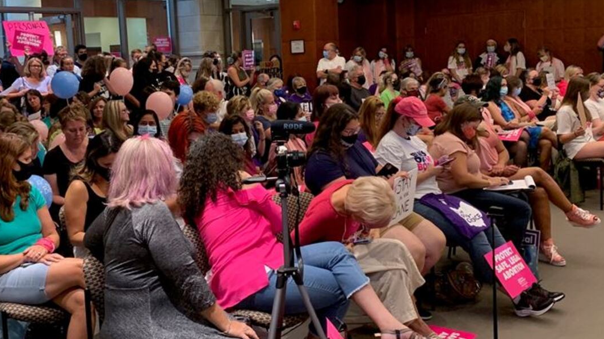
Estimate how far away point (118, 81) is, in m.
6.33
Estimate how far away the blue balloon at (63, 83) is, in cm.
593.8
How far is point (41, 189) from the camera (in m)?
3.66
